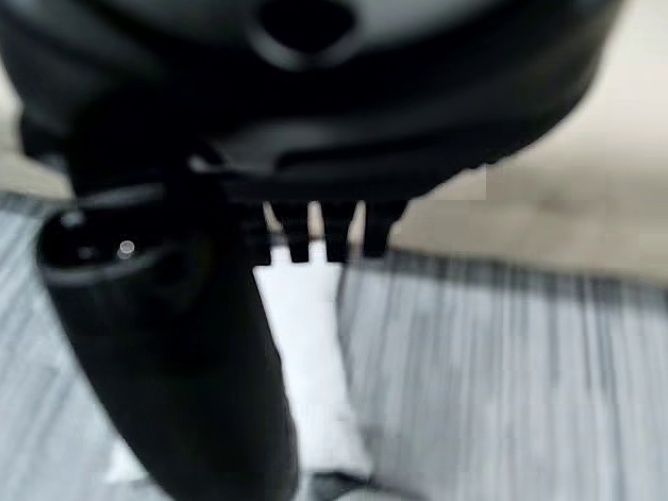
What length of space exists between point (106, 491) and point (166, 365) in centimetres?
75.8

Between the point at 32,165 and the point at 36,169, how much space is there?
25mm

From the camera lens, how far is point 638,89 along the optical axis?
0.276 metres

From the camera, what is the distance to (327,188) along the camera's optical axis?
7.4cm

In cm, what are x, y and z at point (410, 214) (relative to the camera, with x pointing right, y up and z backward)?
(12.4, 5.8, -52.6)

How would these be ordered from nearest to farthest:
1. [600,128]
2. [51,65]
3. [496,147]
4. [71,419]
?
[51,65] → [496,147] → [600,128] → [71,419]

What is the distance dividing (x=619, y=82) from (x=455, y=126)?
0.330 metres

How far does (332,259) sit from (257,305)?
0.065 meters

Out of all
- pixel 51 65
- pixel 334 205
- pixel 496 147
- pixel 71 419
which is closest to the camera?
pixel 51 65

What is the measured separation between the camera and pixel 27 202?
3.183ft

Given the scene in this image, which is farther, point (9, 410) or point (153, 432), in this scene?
point (9, 410)

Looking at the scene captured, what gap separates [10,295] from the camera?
2.730 ft

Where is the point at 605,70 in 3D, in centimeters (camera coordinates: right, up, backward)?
(23.1, 15.2, -27.8)

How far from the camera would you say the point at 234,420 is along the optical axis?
0.078m

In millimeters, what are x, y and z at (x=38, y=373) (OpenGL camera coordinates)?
(-667, -279, -709)

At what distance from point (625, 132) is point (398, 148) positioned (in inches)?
13.90

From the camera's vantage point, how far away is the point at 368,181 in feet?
0.241

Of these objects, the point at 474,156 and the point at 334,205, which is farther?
the point at 334,205

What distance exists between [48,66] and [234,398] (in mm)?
70

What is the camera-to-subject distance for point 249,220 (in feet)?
0.368

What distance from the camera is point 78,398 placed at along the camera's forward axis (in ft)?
2.172

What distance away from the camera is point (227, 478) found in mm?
84

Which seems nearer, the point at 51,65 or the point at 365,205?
the point at 51,65
